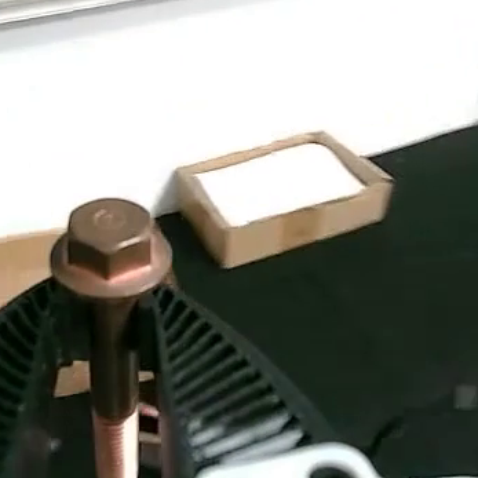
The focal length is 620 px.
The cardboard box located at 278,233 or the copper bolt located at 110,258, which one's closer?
The copper bolt.
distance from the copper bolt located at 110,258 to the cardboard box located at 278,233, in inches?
~18.9 inches.
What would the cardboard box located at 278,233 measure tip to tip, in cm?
~18.9 centimeters.
